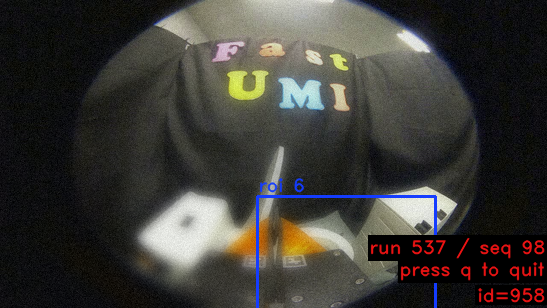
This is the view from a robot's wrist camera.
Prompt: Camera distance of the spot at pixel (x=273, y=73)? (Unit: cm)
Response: 97.7

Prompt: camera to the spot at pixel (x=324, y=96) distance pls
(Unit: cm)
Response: 105.8

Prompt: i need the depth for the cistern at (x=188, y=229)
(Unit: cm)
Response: 27.3

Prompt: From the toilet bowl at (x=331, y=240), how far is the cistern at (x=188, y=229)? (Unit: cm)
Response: 49.0

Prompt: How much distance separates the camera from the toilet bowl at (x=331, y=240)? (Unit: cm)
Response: 42.5

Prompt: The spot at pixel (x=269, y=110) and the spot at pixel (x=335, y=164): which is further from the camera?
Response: spot at pixel (x=335, y=164)

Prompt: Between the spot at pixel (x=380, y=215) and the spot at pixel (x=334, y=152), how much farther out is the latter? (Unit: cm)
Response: 71.2

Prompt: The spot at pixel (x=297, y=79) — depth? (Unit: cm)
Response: 100.6

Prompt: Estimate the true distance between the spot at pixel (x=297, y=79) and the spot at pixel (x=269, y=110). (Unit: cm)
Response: 41.5

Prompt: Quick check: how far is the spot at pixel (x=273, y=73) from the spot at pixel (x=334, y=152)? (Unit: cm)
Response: 95.2

